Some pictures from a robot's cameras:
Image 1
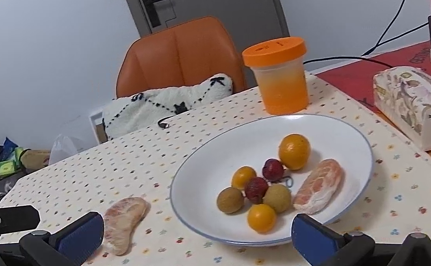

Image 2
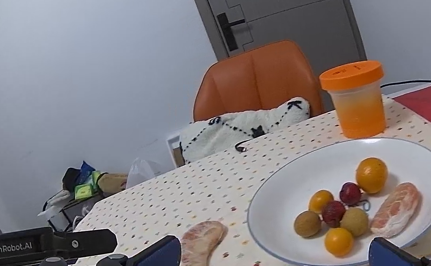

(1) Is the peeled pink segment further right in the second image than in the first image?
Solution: yes
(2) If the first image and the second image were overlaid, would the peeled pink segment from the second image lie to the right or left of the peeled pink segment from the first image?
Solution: right
